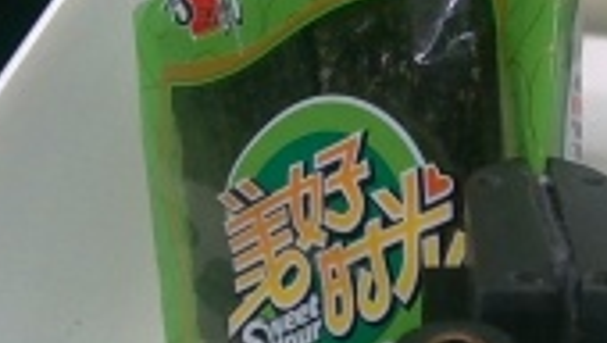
I need to know: is the spot at (326, 26) nearer the camera than the spot at (498, 55) is?
no
which one closer to camera, the spot at (162, 237) or the spot at (376, 169)?
spot at (376, 169)
The spot at (523, 141) closer than 8.1 cm to the lens?
no
What is the true 3D distance from the spot at (387, 101) to the spot at (376, 169)? Report lengths in cm. Digits only.
1.2
